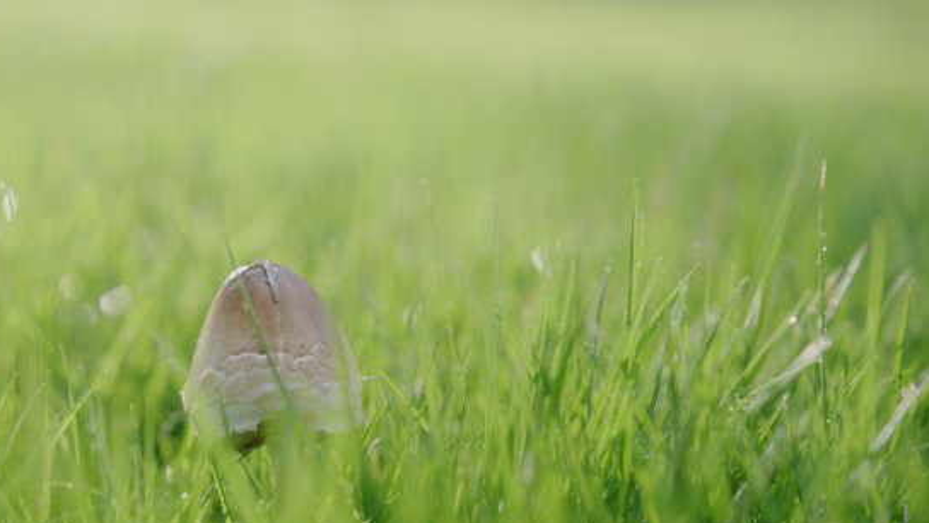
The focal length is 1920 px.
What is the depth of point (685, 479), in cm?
33.1
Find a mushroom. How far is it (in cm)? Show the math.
Position in the image: (270, 359)
Edges: (246, 267), (301, 424)
Span in the image = sqrt((301 - 246)^2 + (424 - 267)^2) = 166 px
True span: about 3.0 cm
Distance = focal length * true span / span in the image = 1920 * 3.0 / 166 = 34.7 cm
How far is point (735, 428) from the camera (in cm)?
34.9
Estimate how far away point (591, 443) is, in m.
0.35
